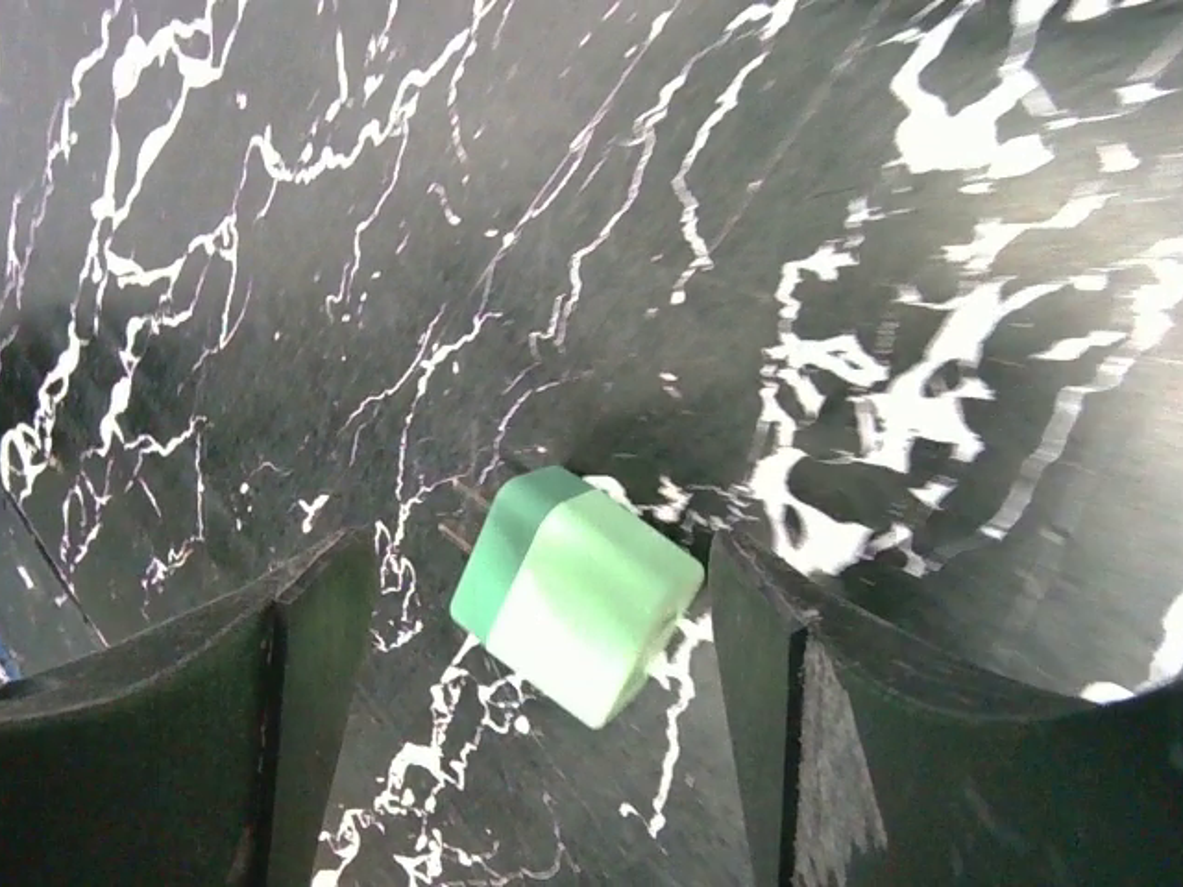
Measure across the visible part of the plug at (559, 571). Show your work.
True span ≈ 4.4 cm
Endpoints: (496, 657), (613, 500)
Apparent span = √((613 − 496)² + (657 − 500)²) = 196 px
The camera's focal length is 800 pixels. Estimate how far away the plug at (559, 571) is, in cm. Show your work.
Distance = focal length × true span / apparent span = 800 × 4.4 / 196 = 18.0 cm
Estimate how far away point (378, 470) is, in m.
0.230
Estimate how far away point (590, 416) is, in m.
0.194
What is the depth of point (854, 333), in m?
0.162
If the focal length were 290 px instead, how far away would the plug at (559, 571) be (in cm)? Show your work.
Distance = focal length × true span / apparent span = 290 × 4.4 / 196 = 6.5 cm
